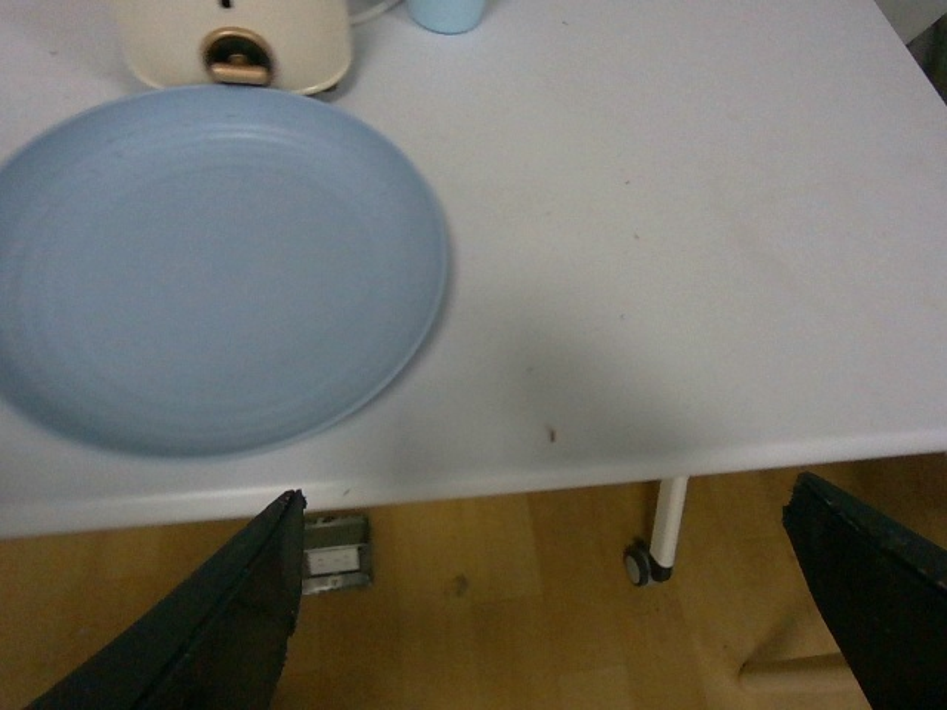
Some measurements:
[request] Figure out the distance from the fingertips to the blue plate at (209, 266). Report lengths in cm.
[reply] approximately 26.0 centimeters
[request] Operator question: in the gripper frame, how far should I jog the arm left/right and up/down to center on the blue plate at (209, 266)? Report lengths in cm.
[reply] 14.6 centimeters left and 3.9 centimeters down
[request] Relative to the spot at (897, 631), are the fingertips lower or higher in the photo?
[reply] higher
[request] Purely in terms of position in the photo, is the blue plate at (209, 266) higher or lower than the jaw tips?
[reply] higher
